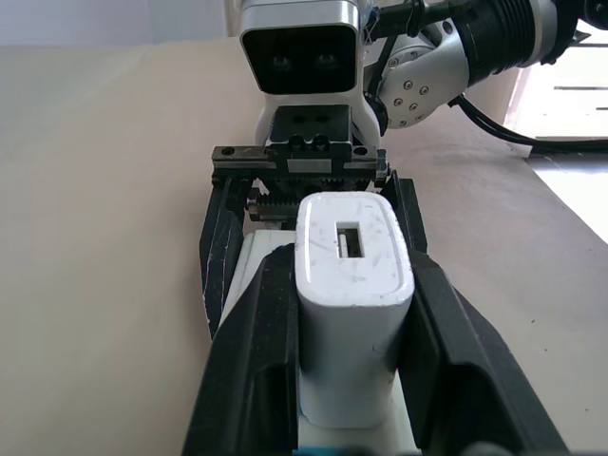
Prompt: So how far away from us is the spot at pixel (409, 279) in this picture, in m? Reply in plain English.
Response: The spot at pixel (409, 279) has a depth from the camera of 0.070 m.

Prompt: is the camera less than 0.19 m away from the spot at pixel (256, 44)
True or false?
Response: true

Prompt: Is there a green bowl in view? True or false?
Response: false

